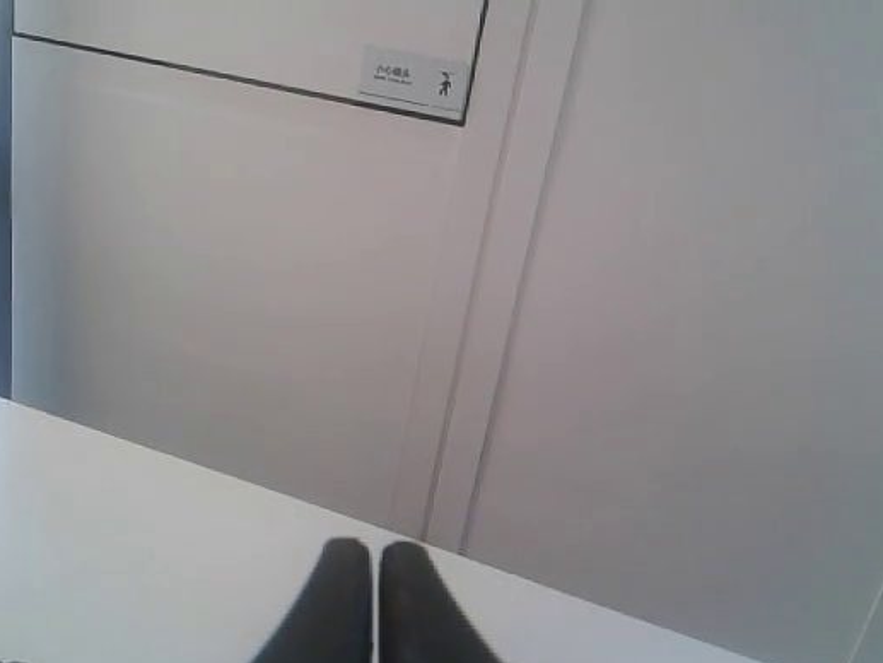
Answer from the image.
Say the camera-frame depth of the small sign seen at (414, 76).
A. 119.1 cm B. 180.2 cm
A. 119.1 cm
